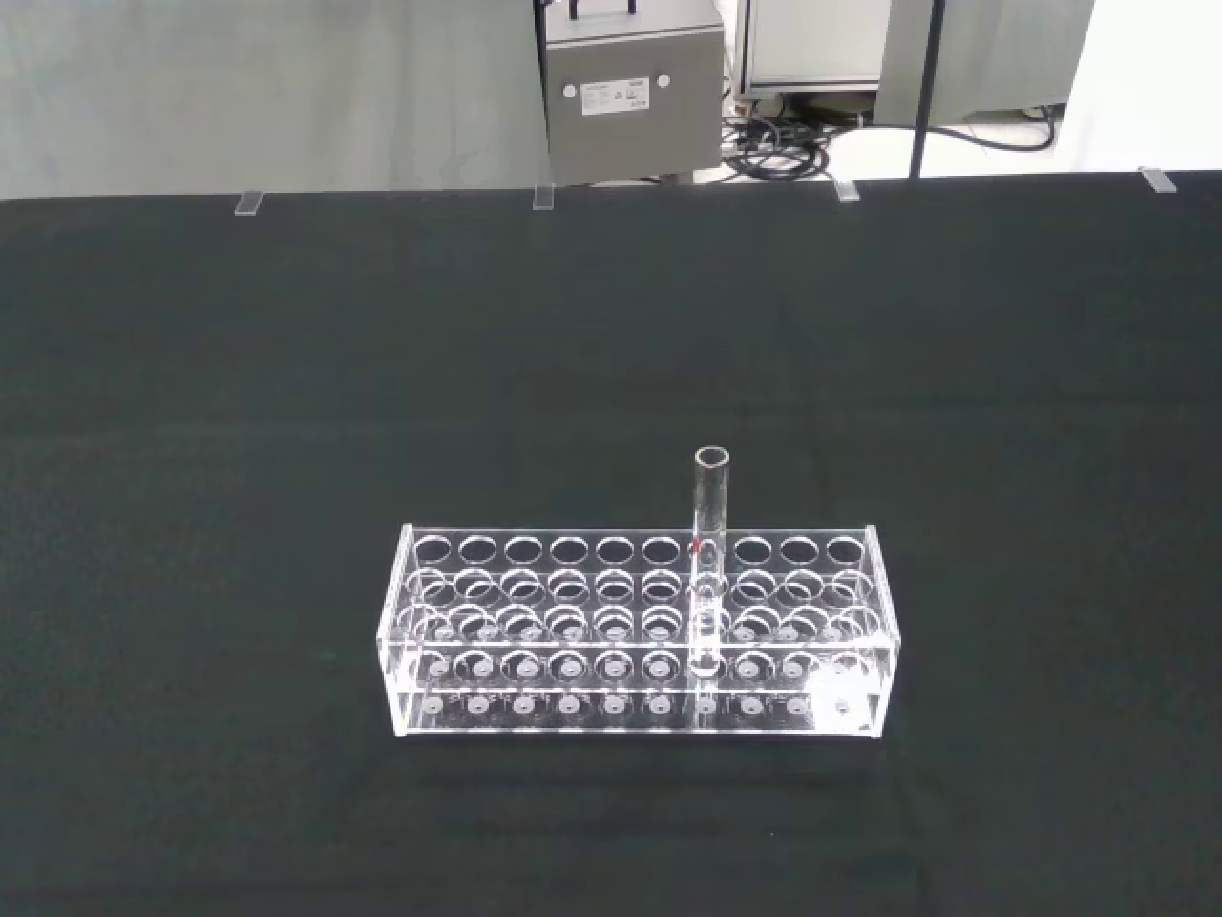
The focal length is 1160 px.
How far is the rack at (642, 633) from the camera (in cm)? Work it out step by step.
Real size ≈ 24.9 cm
Edge pixels: (386, 591), (890, 593)
Size in pixels = √((890 - 386)² + (593 - 591)²) = 504 px
Depth = focal length · real size / size in pixels = 1160 · 24.9 / 504 = 57.3 cm
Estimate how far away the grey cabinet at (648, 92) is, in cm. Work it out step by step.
Real size ≈ 26.9 cm
Edge pixels: (547, 92), (720, 92)
Size in pixels = 720 - 547 = 173 px
Depth = focal length · real size / size in pixels = 1160 · 26.9 / 173 = 180.4 cm
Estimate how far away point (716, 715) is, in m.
0.601
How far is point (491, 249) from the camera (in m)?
0.971
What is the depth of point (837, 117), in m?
2.540
